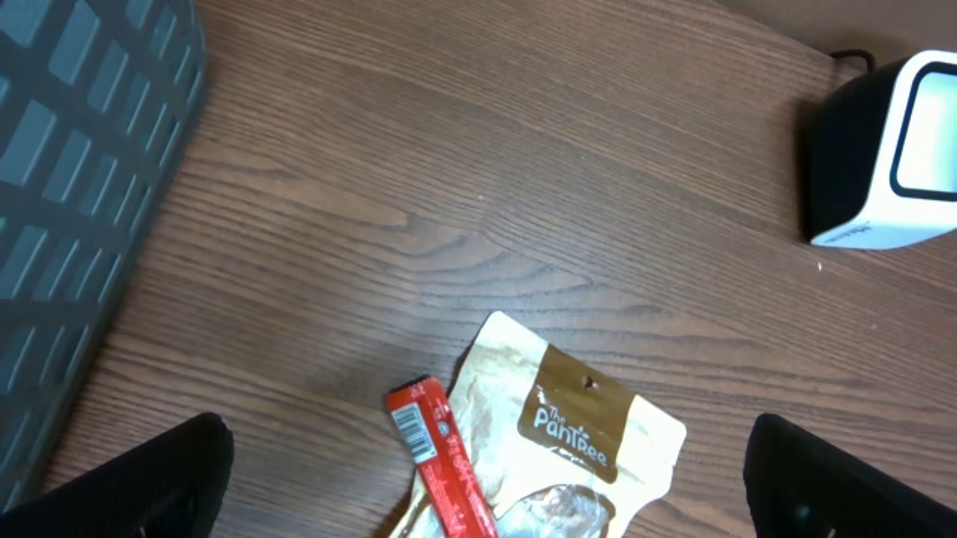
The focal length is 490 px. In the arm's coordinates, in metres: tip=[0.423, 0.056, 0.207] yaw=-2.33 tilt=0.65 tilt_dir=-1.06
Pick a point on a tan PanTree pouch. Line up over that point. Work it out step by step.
Tan PanTree pouch: pixel (573, 446)
Spot straight below the gripper: (404, 377)
Error right in the image ~ 0.099 m
Error up in the image ~ -0.039 m
Image right, in the arm's axes = (cos(yaw), sin(yaw)) = (cos(-2.33), sin(-2.33)) = (-0.688, -0.725)
Image up, in the arm's axes = (-sin(yaw), cos(yaw)) = (0.725, -0.688)
Move = error right * image right + error up * image up = 0.099 * (-0.688, -0.725) + (-0.039) * (0.725, -0.688) = (-0.096, -0.045) m
Target = tip + move = (0.423, 0.056) + (-0.096, -0.045) = (0.327, 0.011) m
Distance to move = sqrt((-0.096)**2 + (-0.045)**2) = 0.106 m
Lined up before the move (within 0.02 m)? 0.106 >= 0.02, so no
